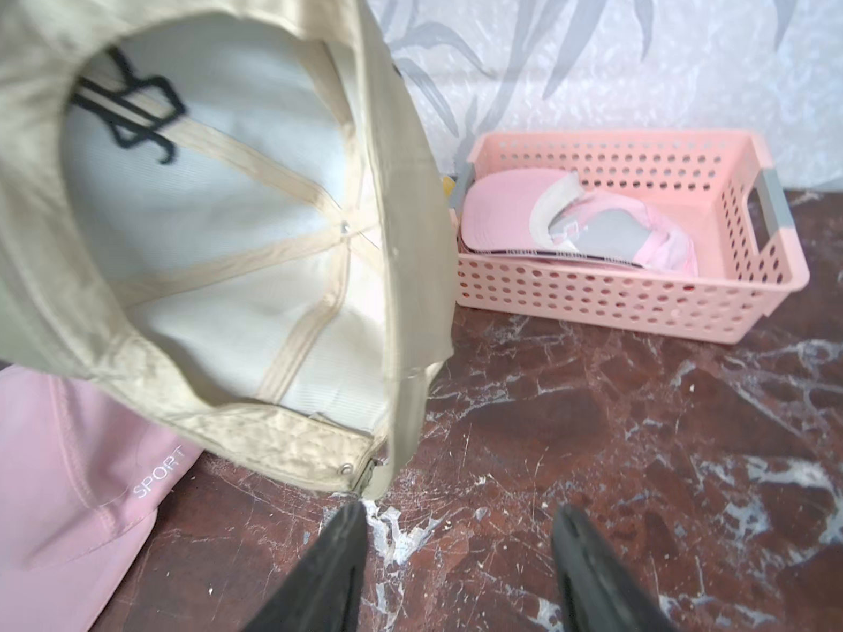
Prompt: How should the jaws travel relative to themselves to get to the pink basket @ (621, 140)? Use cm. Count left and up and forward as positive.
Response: [-18.6, +6.9, +39.2]

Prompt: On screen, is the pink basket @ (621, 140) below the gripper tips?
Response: no

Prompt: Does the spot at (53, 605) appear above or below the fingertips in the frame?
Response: below

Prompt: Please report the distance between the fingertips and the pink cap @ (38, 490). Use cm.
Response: 35.0

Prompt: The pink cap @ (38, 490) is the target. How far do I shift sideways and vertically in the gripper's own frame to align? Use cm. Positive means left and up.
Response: [+30.2, -13.5]

